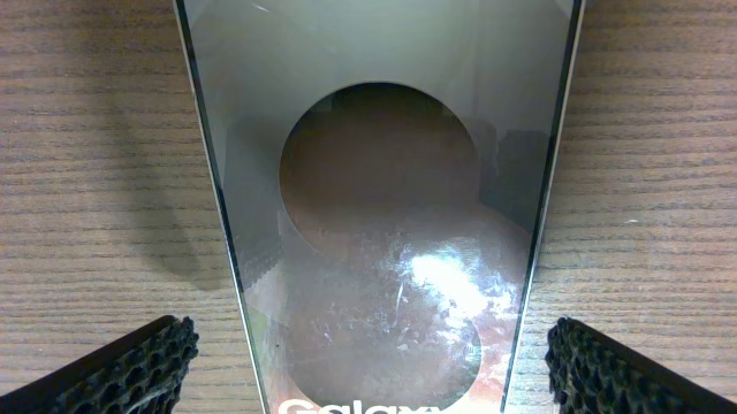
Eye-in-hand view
| distance camera to the phone at [380, 173] | 93 millimetres |
| sensor-to-spot at pixel [488, 381] distance | 120 millimetres |
| range to the spot at pixel [586, 22] | 78 millimetres |
| camera range to the spot at pixel [484, 211] | 97 millimetres |
| Euclidean the spot at pixel [488, 381]–the phone at [380, 173] | 78 millimetres |
| the spot at pixel [75, 17] camera range | 78 millimetres |
